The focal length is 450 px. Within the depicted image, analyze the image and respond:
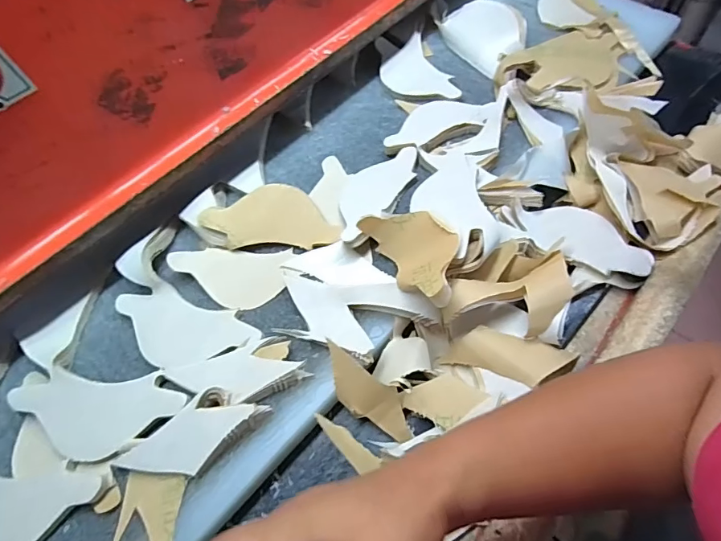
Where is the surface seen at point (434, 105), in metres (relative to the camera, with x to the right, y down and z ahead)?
(0.104, -0.229, 0.605)

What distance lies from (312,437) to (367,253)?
0.666 feet

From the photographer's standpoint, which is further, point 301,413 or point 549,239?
point 549,239

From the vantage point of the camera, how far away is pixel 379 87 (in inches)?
25.18

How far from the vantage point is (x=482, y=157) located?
0.542m

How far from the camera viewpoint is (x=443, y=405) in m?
0.446

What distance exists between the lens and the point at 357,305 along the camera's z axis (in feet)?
1.584

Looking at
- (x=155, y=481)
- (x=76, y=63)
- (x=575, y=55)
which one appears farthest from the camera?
(x=575, y=55)

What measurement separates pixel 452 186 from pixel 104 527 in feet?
1.556

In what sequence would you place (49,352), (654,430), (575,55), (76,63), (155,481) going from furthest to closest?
(575,55)
(49,352)
(155,481)
(76,63)
(654,430)

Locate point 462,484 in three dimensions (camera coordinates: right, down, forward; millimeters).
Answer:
(53, 109, 233)

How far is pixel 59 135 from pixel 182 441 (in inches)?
11.79

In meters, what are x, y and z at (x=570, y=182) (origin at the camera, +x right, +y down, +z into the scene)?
(0.260, -0.110, 0.535)

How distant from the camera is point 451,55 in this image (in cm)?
66.4

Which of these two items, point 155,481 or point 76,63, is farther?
point 155,481

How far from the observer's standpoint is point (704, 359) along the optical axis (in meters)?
0.265

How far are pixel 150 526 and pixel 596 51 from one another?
77.9cm

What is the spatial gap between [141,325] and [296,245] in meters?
0.183

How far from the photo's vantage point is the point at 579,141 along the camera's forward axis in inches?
22.52

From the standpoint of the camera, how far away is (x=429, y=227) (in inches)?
18.70

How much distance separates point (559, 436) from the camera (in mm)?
259

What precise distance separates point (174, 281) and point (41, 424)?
0.588 feet
